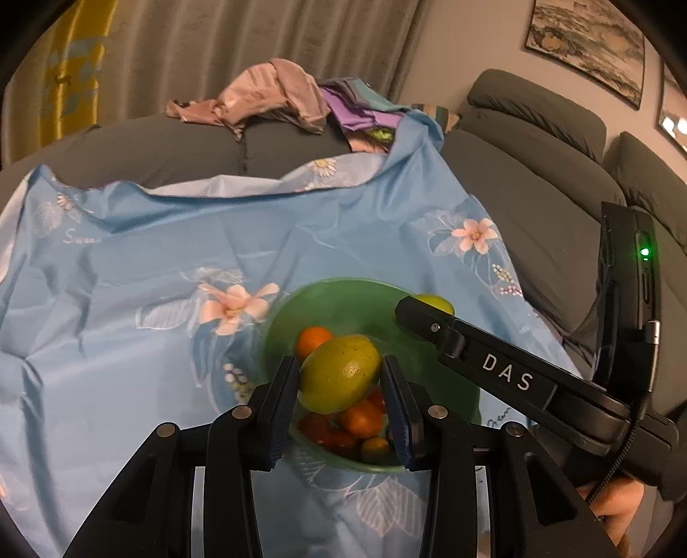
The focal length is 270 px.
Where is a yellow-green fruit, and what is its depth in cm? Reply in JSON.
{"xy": [339, 372], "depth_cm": 11.2}
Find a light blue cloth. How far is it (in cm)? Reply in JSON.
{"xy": [118, 280], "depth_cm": 28.6}
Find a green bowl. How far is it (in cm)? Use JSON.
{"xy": [347, 307], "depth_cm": 30.1}
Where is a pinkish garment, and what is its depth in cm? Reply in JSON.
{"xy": [275, 89], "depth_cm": 43.0}
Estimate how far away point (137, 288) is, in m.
0.29
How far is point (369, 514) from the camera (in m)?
0.17
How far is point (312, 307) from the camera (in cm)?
27.8
